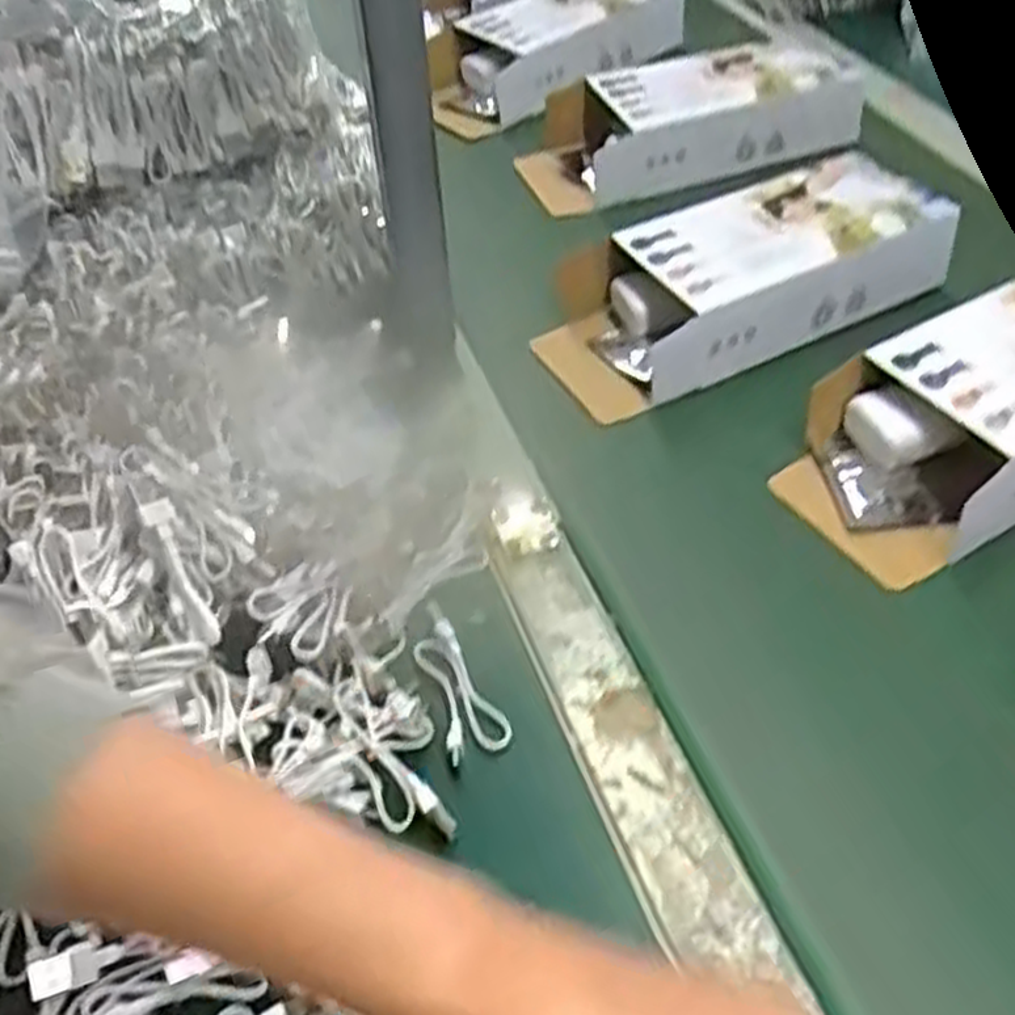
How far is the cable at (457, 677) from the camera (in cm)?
44.6
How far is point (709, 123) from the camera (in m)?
0.75
